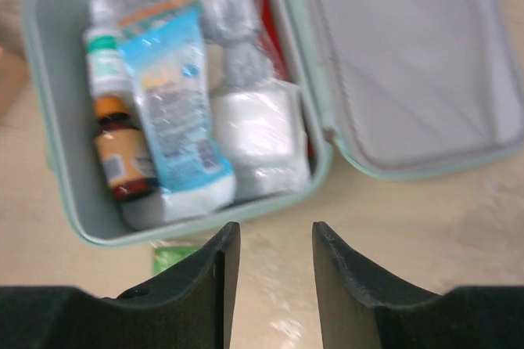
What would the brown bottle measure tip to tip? 10.2 cm.
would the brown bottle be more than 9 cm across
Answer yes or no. No.
